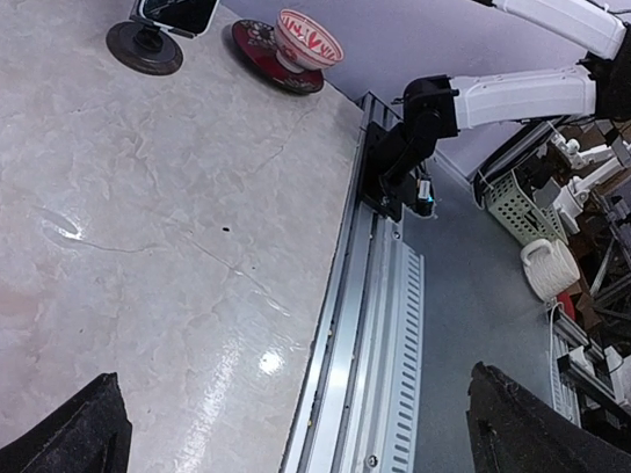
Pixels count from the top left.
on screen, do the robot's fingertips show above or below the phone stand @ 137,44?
below
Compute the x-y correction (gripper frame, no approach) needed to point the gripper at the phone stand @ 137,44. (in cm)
left: 16.9, then up: 5.7
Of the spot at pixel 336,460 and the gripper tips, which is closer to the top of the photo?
the gripper tips
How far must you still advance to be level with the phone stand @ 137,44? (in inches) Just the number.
14.8
